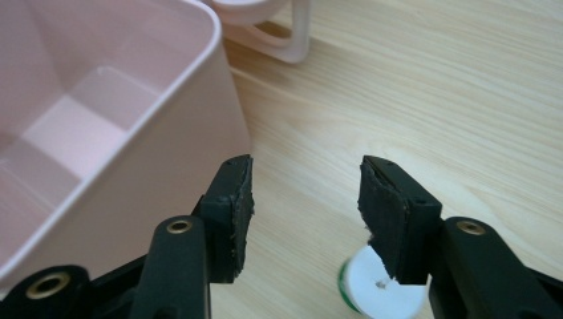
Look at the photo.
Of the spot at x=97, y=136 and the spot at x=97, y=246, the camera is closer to the spot at x=97, y=246.
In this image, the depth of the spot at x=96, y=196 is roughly 12 centimetres.
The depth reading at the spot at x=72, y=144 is 27 centimetres.
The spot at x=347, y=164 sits 24 centimetres from the camera.
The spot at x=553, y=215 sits 21 centimetres from the camera.
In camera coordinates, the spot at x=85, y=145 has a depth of 27 centimetres.
